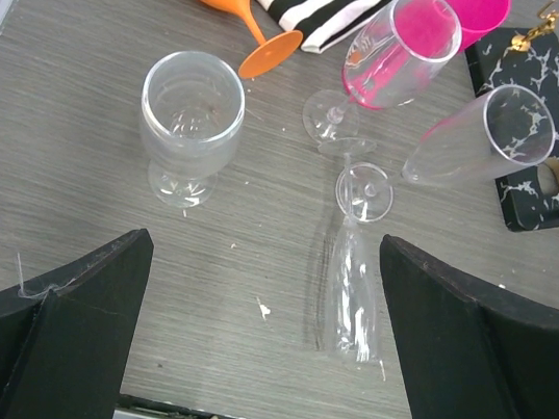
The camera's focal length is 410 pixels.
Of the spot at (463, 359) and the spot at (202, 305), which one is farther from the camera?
I'd go with the spot at (202, 305).
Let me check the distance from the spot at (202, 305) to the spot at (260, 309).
Around 2.2 inches, point to point.
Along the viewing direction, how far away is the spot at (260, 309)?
It's 15.7 inches away.
